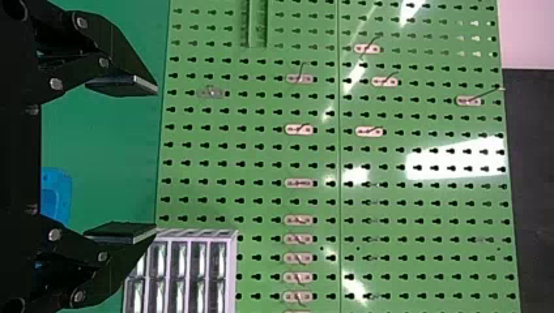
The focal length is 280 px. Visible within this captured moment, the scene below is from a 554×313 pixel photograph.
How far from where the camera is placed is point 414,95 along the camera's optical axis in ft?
2.68

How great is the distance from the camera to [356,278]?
752 millimetres

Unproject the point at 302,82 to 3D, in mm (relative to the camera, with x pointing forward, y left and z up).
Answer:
(809, -75, 218)

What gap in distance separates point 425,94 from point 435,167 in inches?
8.46

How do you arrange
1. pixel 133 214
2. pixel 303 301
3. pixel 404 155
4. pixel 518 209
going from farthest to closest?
1. pixel 518 209
2. pixel 404 155
3. pixel 303 301
4. pixel 133 214

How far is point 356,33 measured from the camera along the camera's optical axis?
83.4cm

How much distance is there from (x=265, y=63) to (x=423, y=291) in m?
0.77

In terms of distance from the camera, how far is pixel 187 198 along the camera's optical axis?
78.1cm

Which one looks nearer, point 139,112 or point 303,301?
point 139,112

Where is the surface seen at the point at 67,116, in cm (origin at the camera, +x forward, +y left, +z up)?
(41.1, 30.7, 6.2)

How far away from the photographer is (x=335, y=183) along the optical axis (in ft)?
2.56

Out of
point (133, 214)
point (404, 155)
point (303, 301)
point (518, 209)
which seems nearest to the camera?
point (133, 214)

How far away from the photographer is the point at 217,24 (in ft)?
2.69

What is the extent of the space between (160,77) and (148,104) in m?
0.11

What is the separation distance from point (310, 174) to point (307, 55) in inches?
13.63

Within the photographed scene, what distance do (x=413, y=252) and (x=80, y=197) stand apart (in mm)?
783

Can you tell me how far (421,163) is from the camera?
31.29 inches

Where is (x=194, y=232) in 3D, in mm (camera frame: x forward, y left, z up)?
(681, 199, -180)

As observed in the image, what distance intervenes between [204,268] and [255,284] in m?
0.20

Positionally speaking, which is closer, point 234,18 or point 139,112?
point 139,112

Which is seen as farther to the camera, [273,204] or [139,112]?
[273,204]

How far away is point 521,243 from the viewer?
85.1 cm

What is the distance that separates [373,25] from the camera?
0.84 m
